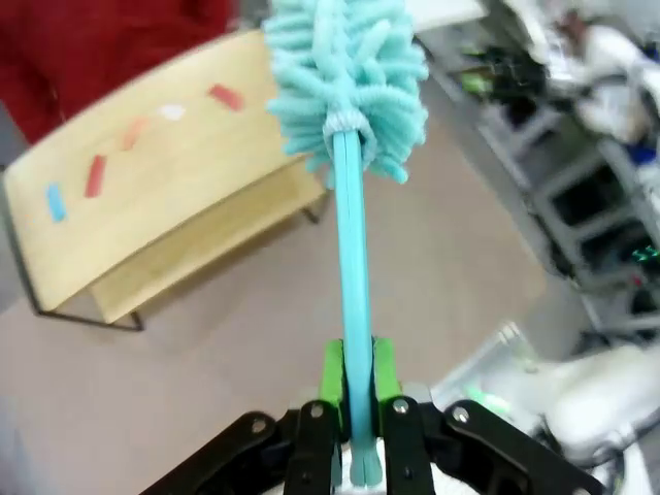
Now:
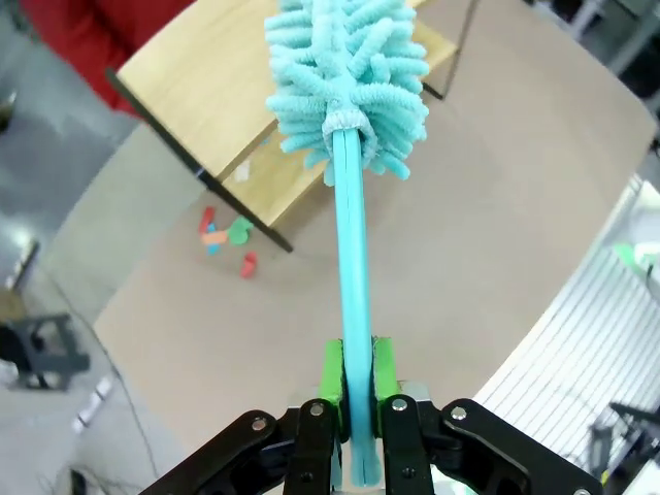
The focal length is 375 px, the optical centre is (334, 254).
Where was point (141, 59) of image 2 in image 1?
[25, 166]
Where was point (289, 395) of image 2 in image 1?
[118, 449]
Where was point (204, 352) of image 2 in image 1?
[59, 392]
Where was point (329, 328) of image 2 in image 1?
[158, 406]
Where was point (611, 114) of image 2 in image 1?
[491, 266]
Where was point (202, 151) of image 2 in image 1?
[43, 285]
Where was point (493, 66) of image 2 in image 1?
[381, 197]
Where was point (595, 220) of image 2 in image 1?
[433, 369]
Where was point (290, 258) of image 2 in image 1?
[139, 337]
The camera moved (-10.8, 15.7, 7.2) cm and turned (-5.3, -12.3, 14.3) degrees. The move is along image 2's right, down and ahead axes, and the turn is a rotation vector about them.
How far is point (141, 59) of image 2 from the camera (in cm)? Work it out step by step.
Same point in image 1: (25, 166)
Lens distortion: too large to triangulate
Estimated depth ≈ 32.9 cm
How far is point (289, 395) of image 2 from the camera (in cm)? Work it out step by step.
Same point in image 1: (118, 449)
Lens distortion: too large to triangulate
Estimated depth ≈ 59.3 cm
